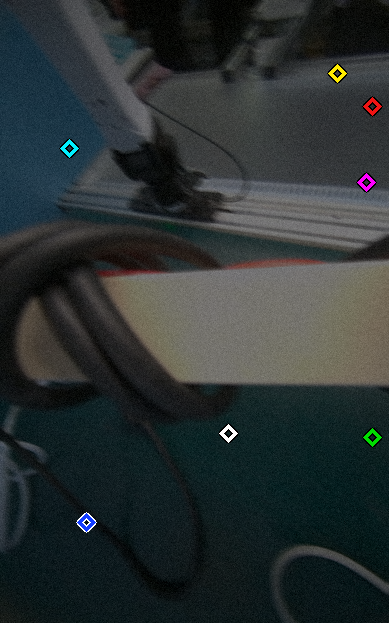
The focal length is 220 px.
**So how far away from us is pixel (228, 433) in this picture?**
About 0.277 m from the camera.

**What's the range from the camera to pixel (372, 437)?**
Looks like 0.248 m.

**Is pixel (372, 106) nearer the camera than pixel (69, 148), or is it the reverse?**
Pixel (372, 106), I think.

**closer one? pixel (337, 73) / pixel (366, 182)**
Pixel (366, 182) is nearer.

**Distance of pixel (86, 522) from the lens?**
Its depth is about 0.263 m.

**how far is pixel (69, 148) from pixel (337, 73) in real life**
Approximately 0.659 m.

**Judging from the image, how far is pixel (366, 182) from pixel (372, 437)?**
Just about 0.420 m.

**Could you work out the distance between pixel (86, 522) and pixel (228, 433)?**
About 0.190 m.

